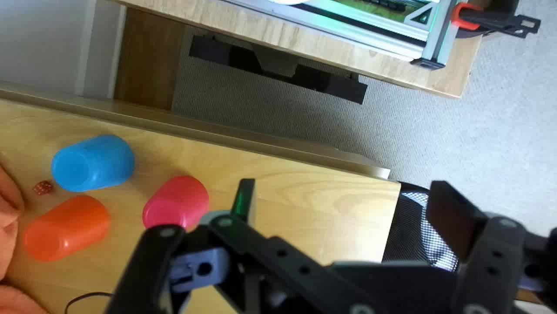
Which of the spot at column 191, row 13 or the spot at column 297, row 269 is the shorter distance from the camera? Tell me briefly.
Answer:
The spot at column 297, row 269, I think.
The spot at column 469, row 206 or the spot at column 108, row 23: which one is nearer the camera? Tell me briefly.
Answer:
Closer: the spot at column 469, row 206
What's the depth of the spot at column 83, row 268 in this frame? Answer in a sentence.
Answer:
The spot at column 83, row 268 sits about 500 mm away.
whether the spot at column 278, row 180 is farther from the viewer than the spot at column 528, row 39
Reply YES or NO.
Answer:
NO.
